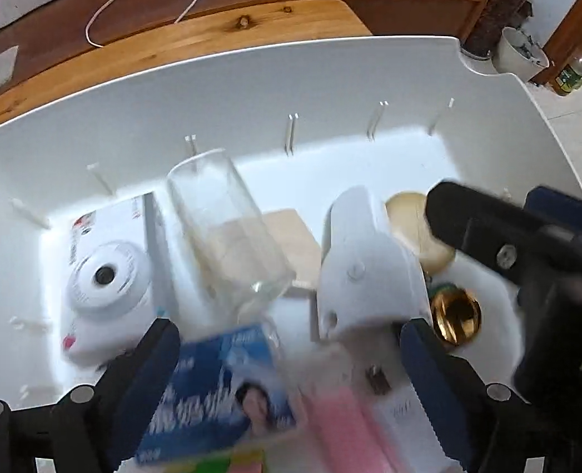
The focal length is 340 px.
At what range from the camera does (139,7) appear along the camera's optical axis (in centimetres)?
66.7

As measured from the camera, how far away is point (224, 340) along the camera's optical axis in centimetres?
14.4

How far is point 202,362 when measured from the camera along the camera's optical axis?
0.14 meters

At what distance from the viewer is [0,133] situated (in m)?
0.11

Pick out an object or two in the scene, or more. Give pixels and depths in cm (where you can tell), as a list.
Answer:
- large white bin (230,95): 15.7 cm
- blue box (225,396): 13.6 cm
- clear glass (225,234)
- pink bottle (353,451): 14.0 cm

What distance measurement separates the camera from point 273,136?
0.650ft

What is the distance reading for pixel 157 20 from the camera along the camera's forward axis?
648mm

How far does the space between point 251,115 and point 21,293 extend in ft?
0.54

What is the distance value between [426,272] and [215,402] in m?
0.13

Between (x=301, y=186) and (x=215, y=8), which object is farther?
(x=215, y=8)

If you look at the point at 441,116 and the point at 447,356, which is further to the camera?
the point at 441,116

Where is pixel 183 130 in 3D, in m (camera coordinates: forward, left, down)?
(0.169, 0.057, -0.056)

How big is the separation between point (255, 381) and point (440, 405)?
3.33 inches

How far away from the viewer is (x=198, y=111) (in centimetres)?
16.0

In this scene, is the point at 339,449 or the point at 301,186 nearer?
the point at 339,449

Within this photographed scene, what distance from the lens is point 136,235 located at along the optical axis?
16.0 cm

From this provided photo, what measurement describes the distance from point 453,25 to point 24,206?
140.2 centimetres

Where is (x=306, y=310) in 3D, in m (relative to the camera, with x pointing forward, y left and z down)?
(0.184, -0.009, 0.041)
